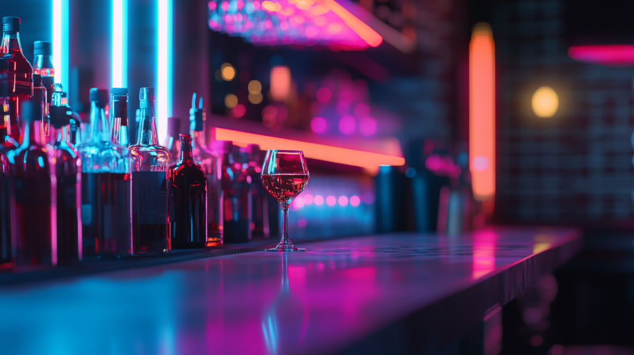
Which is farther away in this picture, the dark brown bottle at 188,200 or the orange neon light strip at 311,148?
The orange neon light strip
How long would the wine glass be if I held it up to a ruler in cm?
19 centimetres
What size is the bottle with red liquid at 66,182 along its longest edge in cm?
27 centimetres
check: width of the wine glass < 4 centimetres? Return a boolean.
False
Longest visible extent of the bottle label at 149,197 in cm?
9 centimetres
